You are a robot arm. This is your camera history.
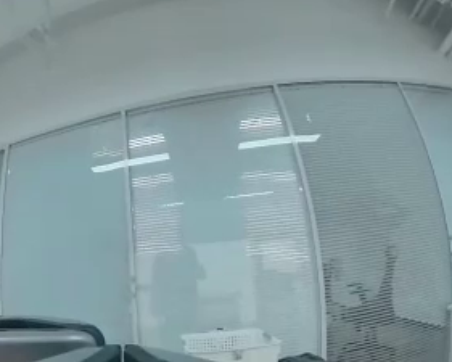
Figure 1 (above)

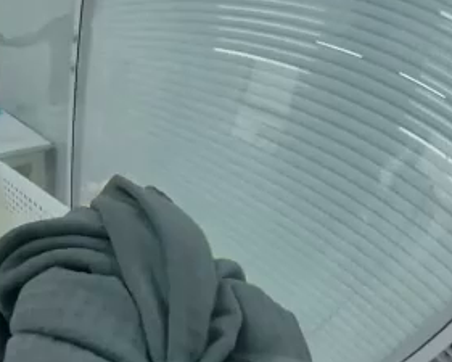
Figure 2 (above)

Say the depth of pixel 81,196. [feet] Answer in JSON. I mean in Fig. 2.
{"estimate_ft": 2.7}
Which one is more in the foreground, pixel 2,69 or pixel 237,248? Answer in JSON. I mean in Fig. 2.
{"estimate": "pixel 237,248"}
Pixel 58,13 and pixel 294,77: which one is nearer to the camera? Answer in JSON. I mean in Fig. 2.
{"estimate": "pixel 294,77"}
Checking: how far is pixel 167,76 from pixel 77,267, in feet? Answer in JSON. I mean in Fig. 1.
{"estimate_ft": 5.0}
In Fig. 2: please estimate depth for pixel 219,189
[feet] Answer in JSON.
{"estimate_ft": 1.8}
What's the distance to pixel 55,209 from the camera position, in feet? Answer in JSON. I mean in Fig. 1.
{"estimate_ft": 4.5}
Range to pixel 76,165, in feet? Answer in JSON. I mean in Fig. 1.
{"estimate_ft": 4.9}
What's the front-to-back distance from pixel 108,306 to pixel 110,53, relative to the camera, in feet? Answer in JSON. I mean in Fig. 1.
{"estimate_ft": 2.0}
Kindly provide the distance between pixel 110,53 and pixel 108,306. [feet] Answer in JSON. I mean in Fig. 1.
{"estimate_ft": 6.5}
